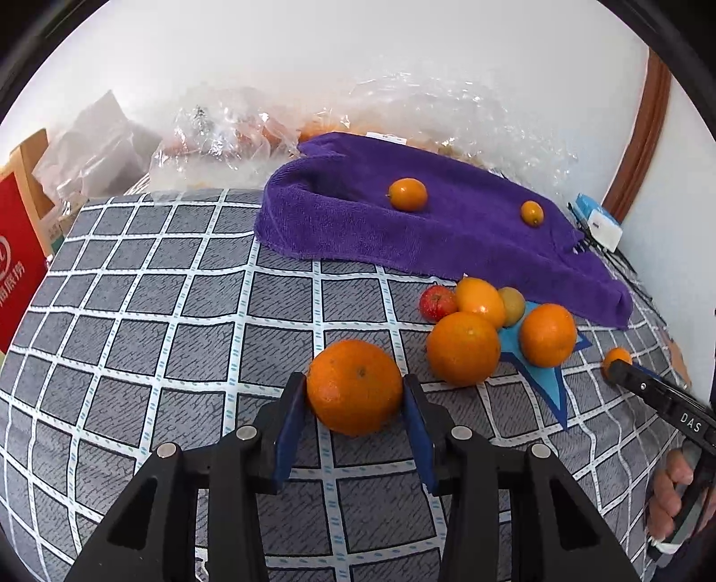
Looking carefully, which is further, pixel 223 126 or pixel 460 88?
pixel 460 88

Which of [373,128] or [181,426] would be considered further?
[373,128]

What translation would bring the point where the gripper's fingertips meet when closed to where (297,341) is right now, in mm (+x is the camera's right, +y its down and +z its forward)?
(-28, -19, 8)

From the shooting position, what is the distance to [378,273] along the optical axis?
7.13 inches

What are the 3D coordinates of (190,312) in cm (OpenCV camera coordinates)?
(-9.3, 0.1, 13.7)

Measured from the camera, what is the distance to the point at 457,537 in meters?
0.041

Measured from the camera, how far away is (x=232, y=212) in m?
0.199

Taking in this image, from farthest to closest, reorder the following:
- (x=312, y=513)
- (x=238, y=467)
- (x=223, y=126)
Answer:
(x=223, y=126), (x=312, y=513), (x=238, y=467)

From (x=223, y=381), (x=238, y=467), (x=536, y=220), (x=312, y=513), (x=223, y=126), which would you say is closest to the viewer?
(x=238, y=467)

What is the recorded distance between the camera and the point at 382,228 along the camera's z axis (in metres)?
0.169

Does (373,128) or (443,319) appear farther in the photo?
(373,128)

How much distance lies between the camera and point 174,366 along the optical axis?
0.115 meters

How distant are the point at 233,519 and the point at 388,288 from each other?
0.151m

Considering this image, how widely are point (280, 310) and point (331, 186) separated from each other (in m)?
0.104

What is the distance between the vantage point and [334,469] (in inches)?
3.90

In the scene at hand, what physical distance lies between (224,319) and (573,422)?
0.224 meters

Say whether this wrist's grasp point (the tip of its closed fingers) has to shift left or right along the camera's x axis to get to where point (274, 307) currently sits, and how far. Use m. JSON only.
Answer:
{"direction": "left", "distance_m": 0.044}

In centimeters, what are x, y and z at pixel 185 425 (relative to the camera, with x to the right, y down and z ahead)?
(-7.4, 5.1, 9.7)

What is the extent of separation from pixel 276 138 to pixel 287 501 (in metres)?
0.319

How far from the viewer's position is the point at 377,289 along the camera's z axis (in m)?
0.171

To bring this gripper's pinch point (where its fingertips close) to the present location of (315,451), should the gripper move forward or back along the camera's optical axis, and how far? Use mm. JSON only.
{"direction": "back", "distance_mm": 27}

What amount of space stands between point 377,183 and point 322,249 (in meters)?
0.141

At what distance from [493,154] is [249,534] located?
489mm

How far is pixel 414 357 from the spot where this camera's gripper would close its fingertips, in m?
0.036

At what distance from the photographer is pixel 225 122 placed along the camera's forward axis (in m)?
0.238

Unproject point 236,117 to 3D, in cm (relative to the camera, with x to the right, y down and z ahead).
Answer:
(-13.8, -22.7, 24.3)

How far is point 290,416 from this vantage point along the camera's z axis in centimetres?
8.6
